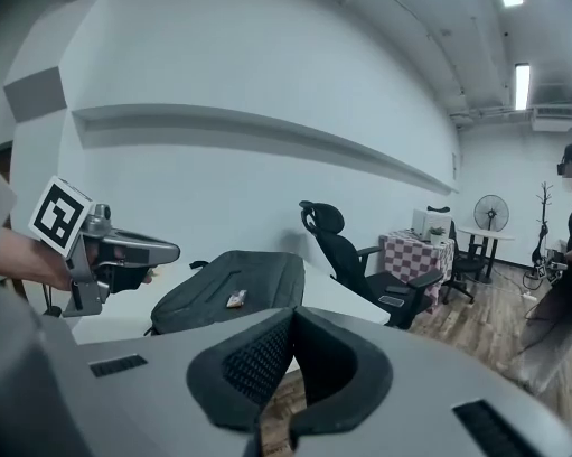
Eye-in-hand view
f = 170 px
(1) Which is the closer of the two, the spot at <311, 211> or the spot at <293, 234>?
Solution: the spot at <311, 211>
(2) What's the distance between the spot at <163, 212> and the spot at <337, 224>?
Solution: 33.3 inches
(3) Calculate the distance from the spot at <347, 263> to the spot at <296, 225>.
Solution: 19.6 inches
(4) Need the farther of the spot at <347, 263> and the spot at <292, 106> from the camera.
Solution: the spot at <292, 106>
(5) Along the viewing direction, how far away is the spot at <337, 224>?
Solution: 27.8 inches
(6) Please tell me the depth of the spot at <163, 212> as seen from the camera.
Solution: 30.0 inches
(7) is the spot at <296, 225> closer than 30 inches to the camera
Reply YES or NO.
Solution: NO
